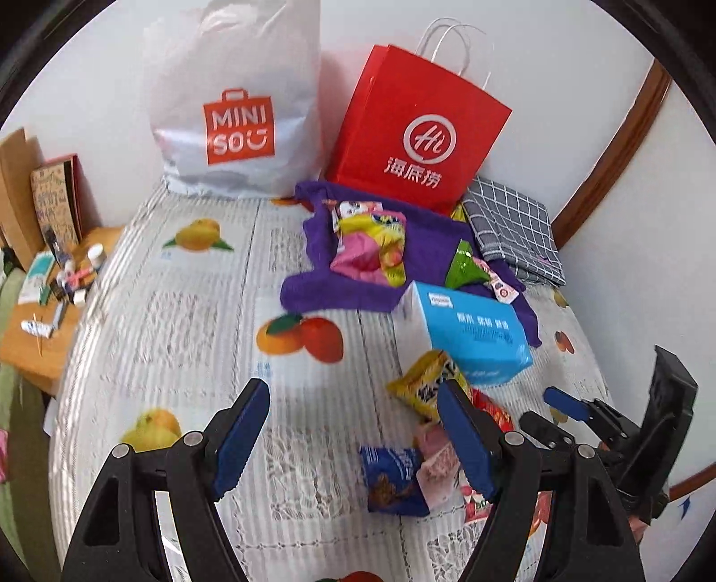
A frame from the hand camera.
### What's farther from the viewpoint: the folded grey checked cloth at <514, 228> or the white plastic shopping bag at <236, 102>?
the folded grey checked cloth

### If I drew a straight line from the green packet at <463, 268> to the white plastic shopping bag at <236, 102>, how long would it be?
approximately 0.364 m

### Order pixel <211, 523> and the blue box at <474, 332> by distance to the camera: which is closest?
pixel <211, 523>

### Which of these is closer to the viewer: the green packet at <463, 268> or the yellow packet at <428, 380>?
the yellow packet

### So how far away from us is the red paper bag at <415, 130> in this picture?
approximately 0.329 m

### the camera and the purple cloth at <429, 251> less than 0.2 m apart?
no

